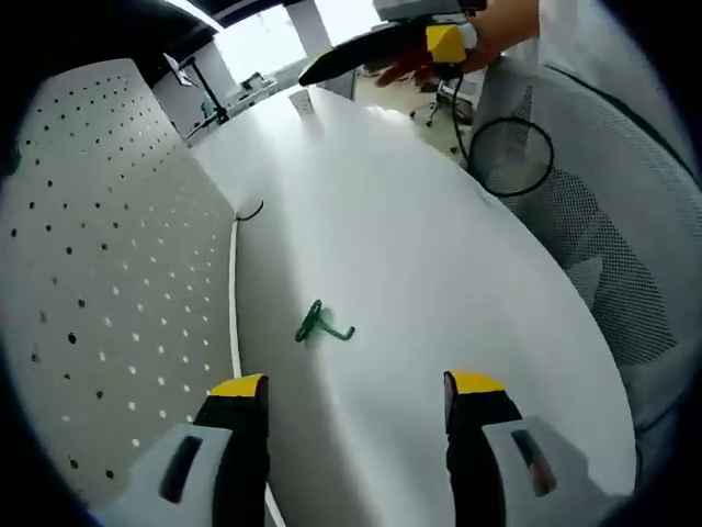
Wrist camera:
The point at [335, 157] or the point at [316, 243], which one's closer? Reply in plain English.
Looking at the point at [316, 243] and the point at [335, 157], what sits nearer the lens is the point at [316, 243].
is the camera less than 0.1 meters away from the point at [365, 262]
Reply YES or NO.
NO
Please compute the straight-line distance between the point at [365, 262] and the point at [320, 265]. Answer in meters. No need to be exact. Reply in plain English.
The real-world distance between the point at [365, 262] and the point at [320, 265] is approximately 0.05 meters.
Along the viewing direction, how far away is the point at [516, 352], in meters? No need to be exact. Reply in plain English.
Relative to the camera, the point at [516, 352] sits at a depth of 0.15 meters.
What distance separates the point at [320, 265] from the camera, in meters? No need to be exact. Reply in plain English.
The distance from the camera to the point at [320, 265] is 0.26 meters.
The point at [281, 401] is how far from the point at [516, 352], in meters? No need to be exact. Reply in plain English.
Taking depth into account, the point at [516, 352] and the point at [281, 401] are 0.21 meters apart.
What distance is the point at [181, 300] from the camera at, in meters? No need to be exact. Reply in plain English.
The point at [181, 300] lies at roughly 0.17 meters from the camera.
What depth does the camera see the point at [281, 401] at, in meters? No need to be exact. Reply in plain English.
Measured from the camera, the point at [281, 401] is 0.18 meters away.
